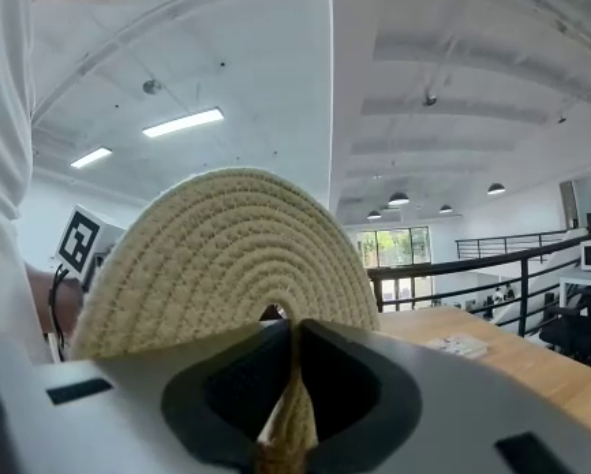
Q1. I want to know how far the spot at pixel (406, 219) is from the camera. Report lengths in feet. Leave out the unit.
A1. 22.7

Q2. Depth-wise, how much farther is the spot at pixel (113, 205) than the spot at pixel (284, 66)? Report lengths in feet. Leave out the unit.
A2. 6.6

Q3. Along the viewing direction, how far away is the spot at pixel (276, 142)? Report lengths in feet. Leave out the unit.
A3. 14.9

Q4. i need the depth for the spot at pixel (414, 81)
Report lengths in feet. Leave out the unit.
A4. 8.3

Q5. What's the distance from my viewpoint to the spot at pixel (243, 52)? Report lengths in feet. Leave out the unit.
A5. 6.6

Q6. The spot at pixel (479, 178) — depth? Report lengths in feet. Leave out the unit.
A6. 18.6

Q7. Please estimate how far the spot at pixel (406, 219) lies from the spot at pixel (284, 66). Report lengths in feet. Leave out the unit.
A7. 21.2

